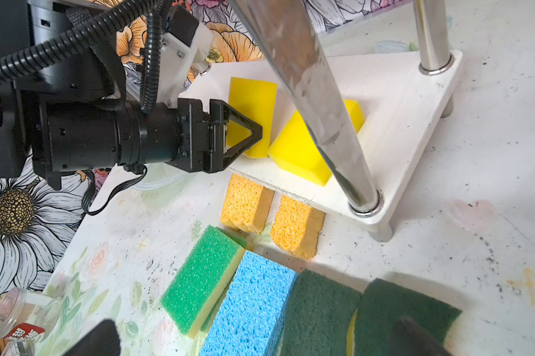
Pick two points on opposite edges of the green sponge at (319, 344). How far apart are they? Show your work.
True size ~ 5.9 cm
Endpoints: (283, 335), (345, 351)
Size in the image = sqrt((345 - 283)**2 + (351 - 335)**2) = 64 px
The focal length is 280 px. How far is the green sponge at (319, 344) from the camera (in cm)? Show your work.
Distance from the camera = focal length * true size / size in the image = 280 * 5.9 / 64 = 25.8 cm
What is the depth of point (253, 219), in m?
0.368
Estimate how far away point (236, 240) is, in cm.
38.7
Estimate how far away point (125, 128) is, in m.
0.242
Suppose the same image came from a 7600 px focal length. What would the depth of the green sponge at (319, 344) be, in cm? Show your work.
Distance from the camera = focal length * true size / size in the image = 7600 * 5.9 / 64 = 700.6 cm
